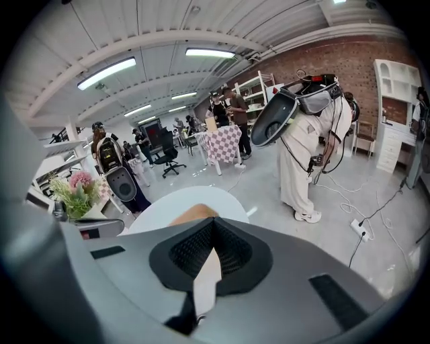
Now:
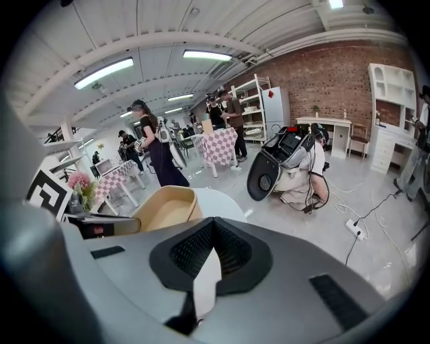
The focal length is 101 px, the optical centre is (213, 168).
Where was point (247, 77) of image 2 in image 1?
[251, 74]
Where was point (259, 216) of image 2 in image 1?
[261, 215]
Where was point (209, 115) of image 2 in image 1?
[212, 113]
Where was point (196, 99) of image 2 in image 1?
[200, 97]
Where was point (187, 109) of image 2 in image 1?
[191, 108]
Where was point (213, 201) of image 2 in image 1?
[214, 199]
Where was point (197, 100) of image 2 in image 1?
[200, 98]
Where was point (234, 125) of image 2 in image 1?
[238, 122]
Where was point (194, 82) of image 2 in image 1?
[197, 81]
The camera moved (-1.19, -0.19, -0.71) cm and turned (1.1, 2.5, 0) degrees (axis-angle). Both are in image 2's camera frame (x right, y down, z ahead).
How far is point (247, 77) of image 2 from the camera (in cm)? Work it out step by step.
In image 1: (251, 74)
Lens distortion: too large to triangulate
Estimated depth ~ 263.3 cm
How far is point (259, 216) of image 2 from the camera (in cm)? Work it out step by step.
In image 1: (261, 215)
Lens distortion: too large to triangulate
Estimated depth ~ 94.3 cm
